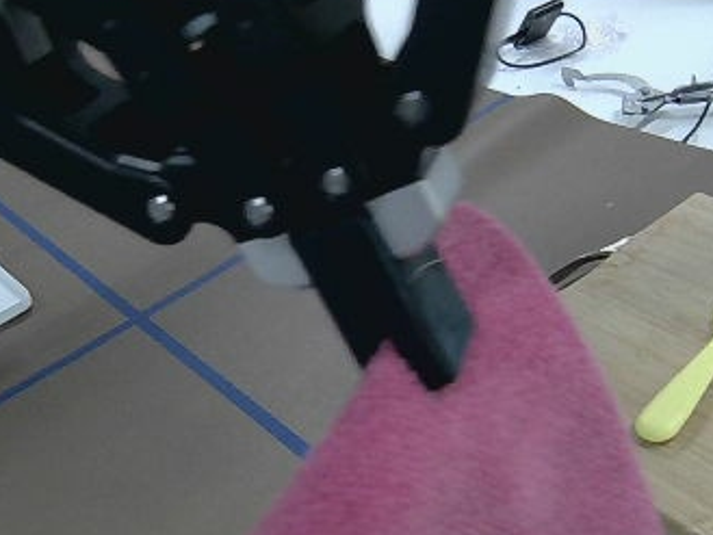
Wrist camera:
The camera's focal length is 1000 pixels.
the depth at the spot at x=577, y=215?
[A] 43.1 cm [B] 73.5 cm
B
How much extra distance from the camera does the spot at x=9, y=211 have compared with the spot at x=657, y=471?
[A] 43.1 cm [B] 188.0 cm [C] 115.0 cm [D] 70.4 cm
A
Straight-line distance, the spot at x=573, y=464 to the spot at x=512, y=40?
[A] 57.1 cm [B] 108.5 cm [C] 206.3 cm [D] 392.3 cm
B
What distance is the spot at x=200, y=165 from the camera at?
[A] 19.1 cm [B] 37.3 cm
A
Which one is more distant from the lens: the spot at x=512, y=40 or the spot at x=462, y=126?
[A] the spot at x=462, y=126 [B] the spot at x=512, y=40
B
So how far is the spot at x=577, y=215 from the spot at x=9, y=211?
[A] 31.7 cm [B] 145.5 cm [C] 52.7 cm [D] 87.5 cm
C
Check whether the distance from the camera to the spot at x=573, y=464 is below 40 cm.
[A] Yes [B] No
A
I'm wondering how far the spot at x=200, y=165 is from the spot at x=657, y=471.
[A] 26.4 cm [B] 38.1 cm
B
